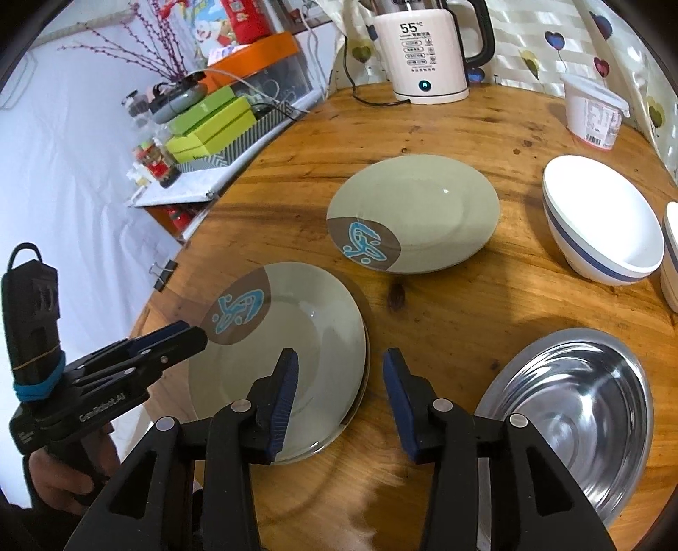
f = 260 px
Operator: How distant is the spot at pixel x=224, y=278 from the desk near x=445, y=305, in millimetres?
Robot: 220
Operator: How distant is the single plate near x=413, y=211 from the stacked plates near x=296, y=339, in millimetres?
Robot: 143
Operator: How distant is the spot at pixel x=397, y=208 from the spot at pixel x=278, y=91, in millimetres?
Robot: 580
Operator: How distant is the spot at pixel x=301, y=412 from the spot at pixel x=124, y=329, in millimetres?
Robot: 1191
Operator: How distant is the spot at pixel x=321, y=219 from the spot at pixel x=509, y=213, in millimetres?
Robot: 181
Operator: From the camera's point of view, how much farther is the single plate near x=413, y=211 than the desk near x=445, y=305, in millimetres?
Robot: 42
